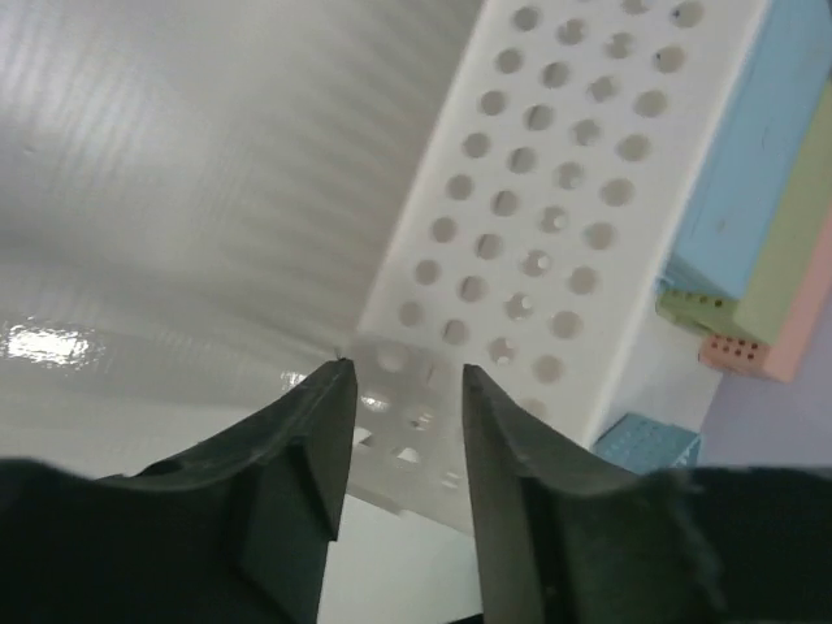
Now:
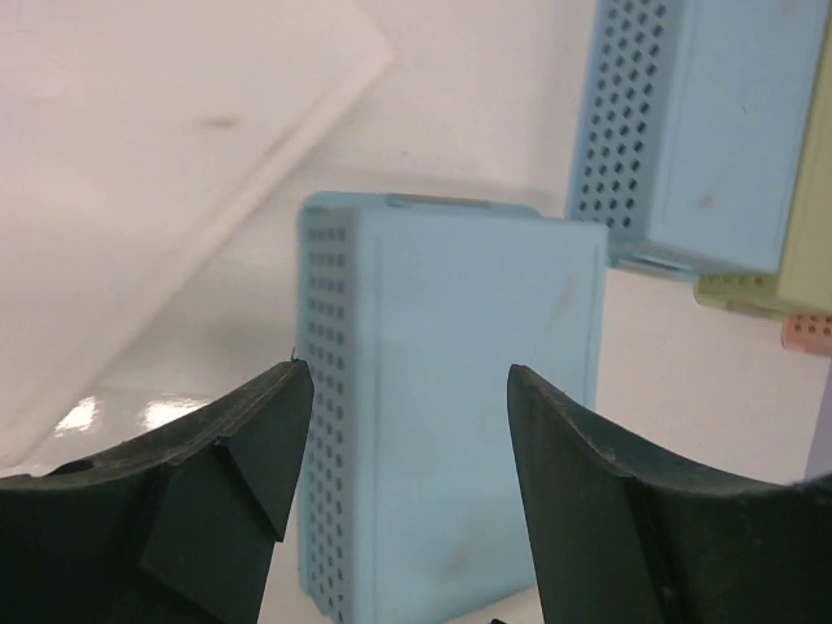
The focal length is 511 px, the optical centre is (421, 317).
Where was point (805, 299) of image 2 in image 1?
[747, 325]
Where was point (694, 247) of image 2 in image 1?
[701, 267]
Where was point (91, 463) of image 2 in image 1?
on the gripper
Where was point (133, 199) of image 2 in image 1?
[185, 94]
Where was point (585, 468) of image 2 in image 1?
on the gripper
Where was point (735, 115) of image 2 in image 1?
[755, 149]
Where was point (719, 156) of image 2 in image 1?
[737, 185]
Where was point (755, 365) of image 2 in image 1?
[678, 374]
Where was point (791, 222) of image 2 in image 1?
[758, 256]
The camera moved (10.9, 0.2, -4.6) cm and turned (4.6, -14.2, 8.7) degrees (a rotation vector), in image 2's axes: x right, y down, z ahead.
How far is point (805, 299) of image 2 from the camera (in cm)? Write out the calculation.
Same point in image 1: (747, 325)
Lens distortion: small
Corrected for the turn = (747, 325) rotated by (-4.6, 14.2, -8.7) degrees = (964, 301)
Shift in x = 964 - 805 = 159 px
Pixels from centre = 964 - 421 = 543 px
Depth = (focal length · move right - pixels from centre · move ahead) / shift = (511 · 10.9 - 543 · (-4.6)) / 159 = (5569.9 - (-2497.8)) / 159 = 8067.7 / 159 = 50.7 cm
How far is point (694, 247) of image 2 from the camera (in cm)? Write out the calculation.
Same point in image 1: (701, 267)
Lens distortion: small
Corrected for the turn = (701, 267) rotated by (-4.6, 14.2, -8.7) degrees = (881, 242)
Shift in x = 881 - 694 = 187 px
Pixels from centre = 881 - 421 = 460 px
Depth = (focal length · move right - pixels from centre · move ahead) / shift = (511 · 10.9 - 460 · (-4.6)) / 187 = (5569.9 - (-2116)) / 187 = 7685.9 / 187 = 41.1 cm
